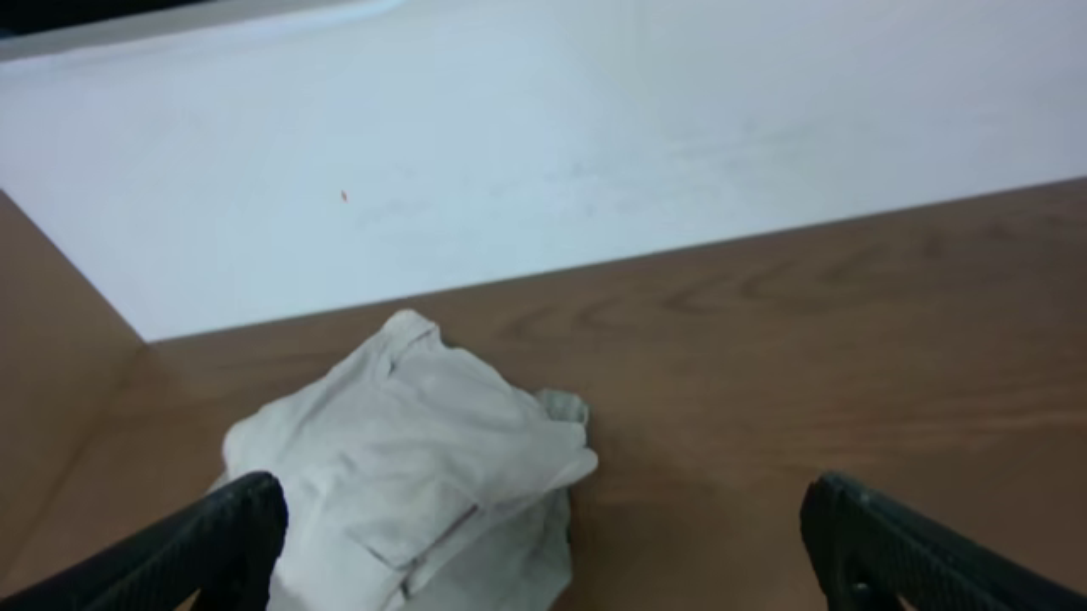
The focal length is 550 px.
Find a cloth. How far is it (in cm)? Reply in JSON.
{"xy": [425, 459], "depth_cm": 36.4}
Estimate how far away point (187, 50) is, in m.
0.526
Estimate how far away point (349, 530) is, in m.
0.342
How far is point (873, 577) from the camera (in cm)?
8.0
